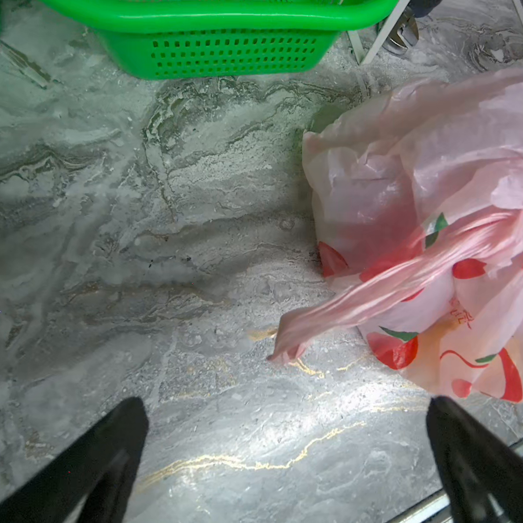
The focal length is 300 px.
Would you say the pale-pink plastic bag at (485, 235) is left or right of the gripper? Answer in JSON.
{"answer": "right"}
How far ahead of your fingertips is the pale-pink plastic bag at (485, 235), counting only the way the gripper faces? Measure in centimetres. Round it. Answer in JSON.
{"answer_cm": 8}
